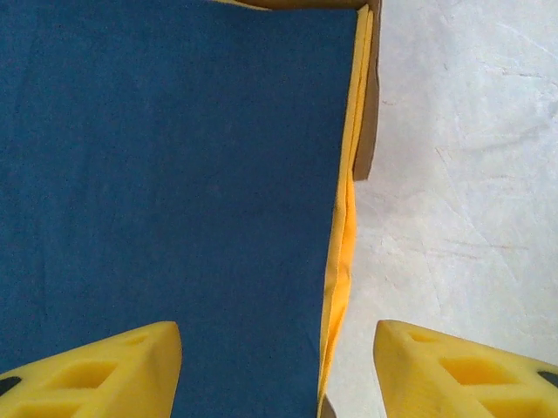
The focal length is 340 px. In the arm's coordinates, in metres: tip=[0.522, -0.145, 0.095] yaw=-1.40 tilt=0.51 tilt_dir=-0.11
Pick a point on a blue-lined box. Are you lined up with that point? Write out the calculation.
Blue-lined box: pixel (165, 165)
Where the gripper would land: (262, 310)
Error right in the picture ≈ -0.034 m
Error up in the picture ≈ 0.052 m
Picture right, in the arm's axes = (cos(yaw), sin(yaw)) = (cos(-1.40), sin(-1.40)) = (0.170, -0.985)
Picture up, in the arm's axes = (-sin(yaw), cos(yaw)) = (0.985, 0.170)
Move = error right × picture right + error up × picture up = -0.034 × (0.170, -0.985) + 0.052 × (0.985, 0.170) = (0.045, 0.042) m
Goal = tip + move = (0.522, -0.145) + (0.045, 0.042) = (0.567, -0.103) m
Length of the move = √(0.045² + 0.042²) = 0.062 m
Lined up (within 0.02 m)? 0.062 ≥ 0.02, so no
